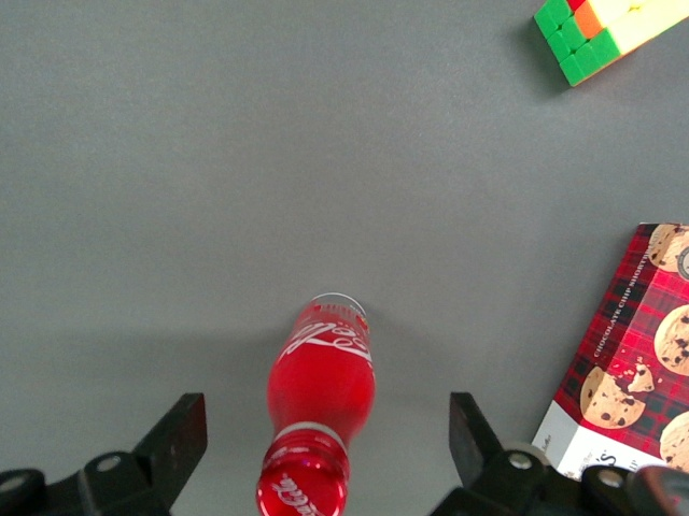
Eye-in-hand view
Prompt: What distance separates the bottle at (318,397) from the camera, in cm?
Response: 16.5 centimetres

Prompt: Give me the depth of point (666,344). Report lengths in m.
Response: 0.264 metres

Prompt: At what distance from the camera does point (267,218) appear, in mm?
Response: 298 millimetres

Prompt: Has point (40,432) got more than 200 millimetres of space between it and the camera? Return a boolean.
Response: True

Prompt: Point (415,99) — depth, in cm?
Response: 28.8 centimetres

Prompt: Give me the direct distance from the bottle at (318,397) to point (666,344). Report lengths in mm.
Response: 239 millimetres

